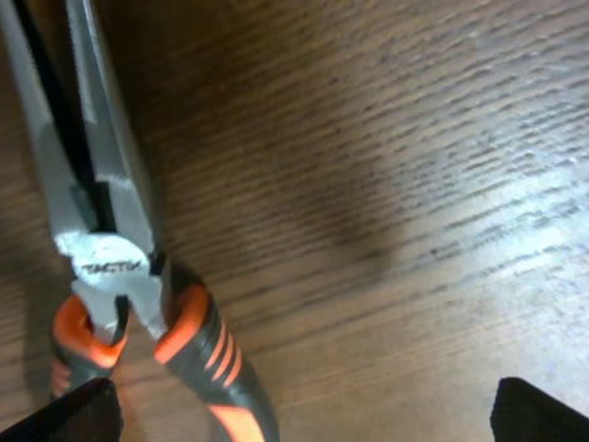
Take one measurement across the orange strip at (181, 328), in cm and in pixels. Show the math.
Physical span: about 1.9 cm
Opposite edges: (166, 362), (202, 287)
Apparent span = sqrt((202 - 166)^2 + (362 - 287)^2) = 83 px
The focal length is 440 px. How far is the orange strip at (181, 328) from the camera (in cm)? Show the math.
Distance = focal length * physical span / apparent span = 440 * 1.9 / 83 = 10.1 cm
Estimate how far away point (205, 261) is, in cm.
10.9
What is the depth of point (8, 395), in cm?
13.1
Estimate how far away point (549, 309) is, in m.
0.124
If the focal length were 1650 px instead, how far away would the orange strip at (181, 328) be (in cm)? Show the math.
Distance = focal length * physical span / apparent span = 1650 * 1.9 / 83 = 37.8 cm
